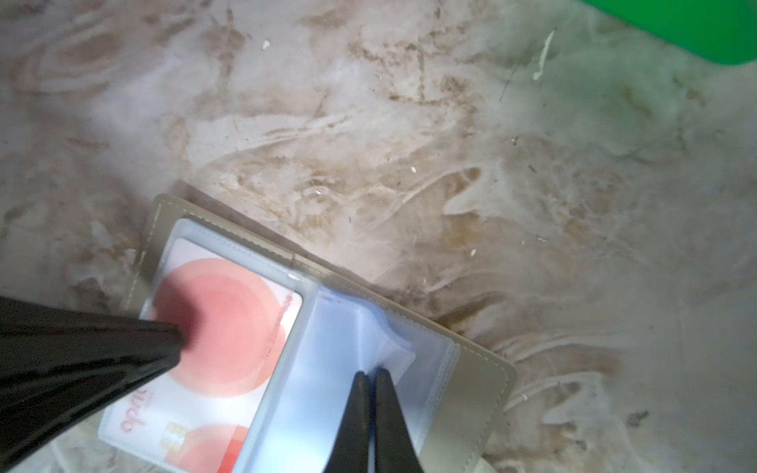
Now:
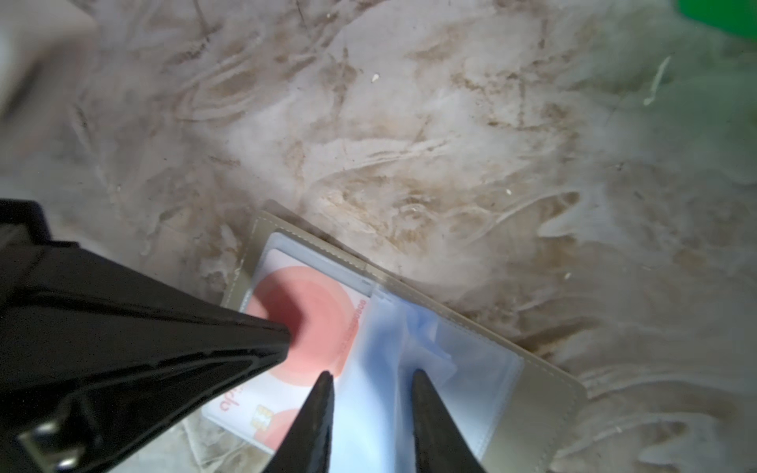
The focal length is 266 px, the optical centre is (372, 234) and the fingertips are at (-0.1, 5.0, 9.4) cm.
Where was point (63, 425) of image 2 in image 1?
out of view
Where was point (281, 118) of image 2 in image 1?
[158, 90]
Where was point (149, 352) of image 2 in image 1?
out of view
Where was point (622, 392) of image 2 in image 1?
[526, 361]
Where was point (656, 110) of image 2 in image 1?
[544, 84]
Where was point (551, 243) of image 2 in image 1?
[457, 220]
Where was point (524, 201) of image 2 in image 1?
[428, 178]
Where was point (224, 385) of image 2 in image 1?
[90, 404]
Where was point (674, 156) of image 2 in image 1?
[561, 130]
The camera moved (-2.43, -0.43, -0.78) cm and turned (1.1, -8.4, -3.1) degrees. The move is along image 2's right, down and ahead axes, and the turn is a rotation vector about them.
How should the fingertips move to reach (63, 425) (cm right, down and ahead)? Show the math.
Same point in image 1: out of view, so can't triangulate
Depth by eye ~ 7.9 cm
Right of the camera ~ -9.2 cm
Down from the camera ~ 5.3 cm
From the fingertips = (right, down, depth) - fingertips = (-9.2, 5.3, 7.9) - (-0.1, 5.0, 9.4) = (-9.1, 0.3, -1.5) cm
Between the fingers? no
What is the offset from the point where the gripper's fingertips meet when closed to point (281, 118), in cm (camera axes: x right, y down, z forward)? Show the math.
Same point in image 1: (158, 90)
Lens distortion: small
Without the rotation = (158, 90) rotated by (-1.1, 8.4, 3.1) degrees = (224, 101)
Disparity in x = 224 - 281 = -57 px
Pixels from centre = 224 - 372 = -148 px
Depth = (focal length * move right - pixels from centre * move ahead) / disparity = (266 * (-2.43) - (-148) * (-0.78)) / (-57) = (-646.38 - 115.44) / (-57) = -761.82 / (-57) = 13.4 cm
Right of the camera ~ -4.6 cm
Down from the camera ~ -5.5 cm
From the fingertips = (right, down, depth) - fingertips = (-4.6, -5.5, 13.4) - (-0.1, 5.0, 9.4) = (-4.5, -10.5, 4.0) cm
Between the fingers? no
